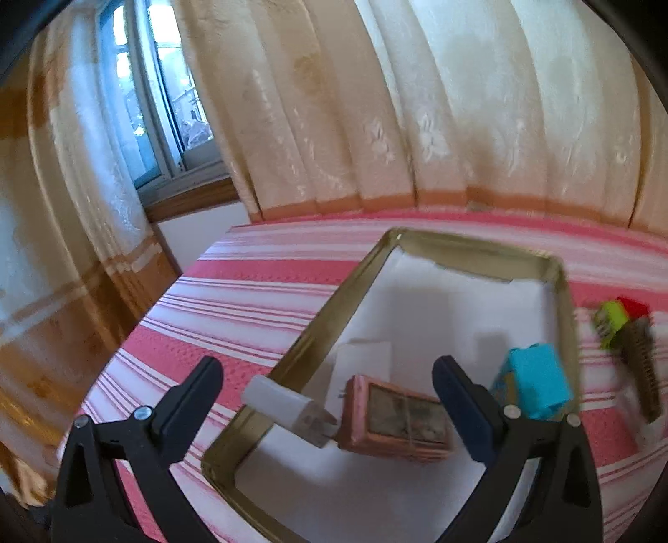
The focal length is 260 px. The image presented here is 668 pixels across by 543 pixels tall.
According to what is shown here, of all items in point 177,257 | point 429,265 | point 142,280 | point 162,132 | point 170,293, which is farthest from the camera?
point 177,257

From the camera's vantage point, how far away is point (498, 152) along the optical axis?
290mm

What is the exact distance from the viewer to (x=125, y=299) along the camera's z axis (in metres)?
0.764

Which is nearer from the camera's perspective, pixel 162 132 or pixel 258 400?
pixel 258 400

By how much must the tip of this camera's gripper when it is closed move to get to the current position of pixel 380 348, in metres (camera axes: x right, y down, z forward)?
(0.039, 0.010, 0.046)

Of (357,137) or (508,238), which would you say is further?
(357,137)

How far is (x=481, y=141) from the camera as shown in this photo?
11.71 inches

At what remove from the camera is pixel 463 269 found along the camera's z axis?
0.252 meters

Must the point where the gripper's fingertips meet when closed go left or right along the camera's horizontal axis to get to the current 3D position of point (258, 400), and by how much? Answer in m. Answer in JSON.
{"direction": "left", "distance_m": 0.038}

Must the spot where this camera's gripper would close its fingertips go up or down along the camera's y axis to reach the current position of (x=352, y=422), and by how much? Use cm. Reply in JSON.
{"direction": "down", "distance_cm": 3.1}

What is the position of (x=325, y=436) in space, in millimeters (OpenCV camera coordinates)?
(-1, 80, 118)

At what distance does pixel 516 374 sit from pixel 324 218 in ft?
1.329

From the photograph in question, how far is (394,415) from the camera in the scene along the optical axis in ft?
0.388

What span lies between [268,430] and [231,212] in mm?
551

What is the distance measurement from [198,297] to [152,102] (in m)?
0.663

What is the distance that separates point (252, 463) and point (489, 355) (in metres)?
0.200

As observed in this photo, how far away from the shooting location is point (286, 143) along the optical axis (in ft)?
1.237

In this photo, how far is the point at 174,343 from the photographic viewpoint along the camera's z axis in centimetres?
27.5

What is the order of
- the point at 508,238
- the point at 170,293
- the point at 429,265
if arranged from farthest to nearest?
the point at 170,293, the point at 508,238, the point at 429,265

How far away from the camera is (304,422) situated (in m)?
0.111

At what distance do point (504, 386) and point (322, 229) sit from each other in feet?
1.184

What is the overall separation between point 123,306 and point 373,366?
108.9 cm

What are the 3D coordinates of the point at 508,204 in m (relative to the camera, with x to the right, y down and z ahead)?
(0.307, -0.139, 0.335)

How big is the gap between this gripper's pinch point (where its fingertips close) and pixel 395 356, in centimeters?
9.0

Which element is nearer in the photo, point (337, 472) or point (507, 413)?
point (507, 413)

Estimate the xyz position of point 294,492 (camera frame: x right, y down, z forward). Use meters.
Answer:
(-0.021, 0.134, 0.125)

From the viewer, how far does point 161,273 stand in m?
0.718
